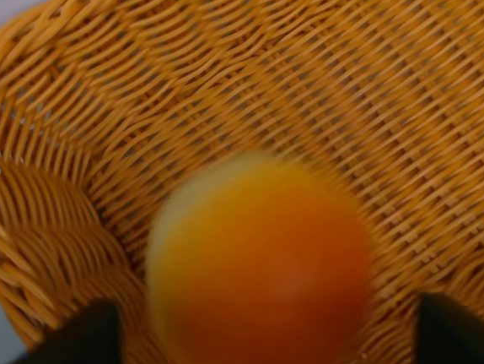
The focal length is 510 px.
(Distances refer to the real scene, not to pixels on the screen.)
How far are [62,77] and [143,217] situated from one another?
0.228 feet

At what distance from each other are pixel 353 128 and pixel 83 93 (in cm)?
12.6

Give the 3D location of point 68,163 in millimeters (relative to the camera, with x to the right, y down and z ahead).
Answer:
(-77, -8, 228)

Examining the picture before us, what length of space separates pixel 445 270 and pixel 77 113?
0.583 ft

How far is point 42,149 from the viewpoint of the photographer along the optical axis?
214mm

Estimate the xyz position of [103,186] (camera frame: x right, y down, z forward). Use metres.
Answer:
(-0.063, 0.002, 0.237)

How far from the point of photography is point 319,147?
0.246 meters

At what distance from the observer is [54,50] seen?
0.201 m

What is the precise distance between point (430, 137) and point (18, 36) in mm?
186

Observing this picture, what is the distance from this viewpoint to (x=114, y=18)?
207mm

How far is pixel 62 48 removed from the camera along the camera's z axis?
0.662 feet

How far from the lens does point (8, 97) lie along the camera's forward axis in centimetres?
19.7

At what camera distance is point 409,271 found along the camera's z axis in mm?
232

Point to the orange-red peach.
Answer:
[257,270]

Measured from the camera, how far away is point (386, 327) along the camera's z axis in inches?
8.87
